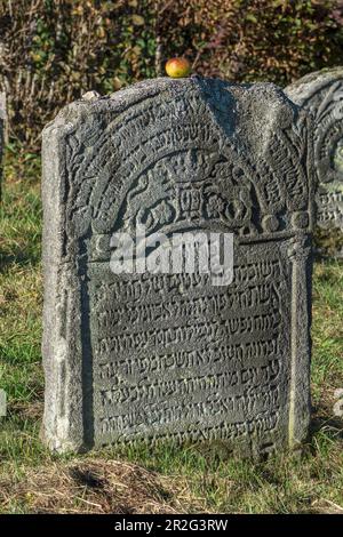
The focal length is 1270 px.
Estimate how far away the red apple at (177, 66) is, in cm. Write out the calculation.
Endpoints: (164, 68), (190, 68)
True size ≈ 12.9 cm
Apparent size = 190 - 164 = 26 px
Distance from the camera = focal length · true size / apparent size = 1270 · 12.9 / 26 = 630.1 cm
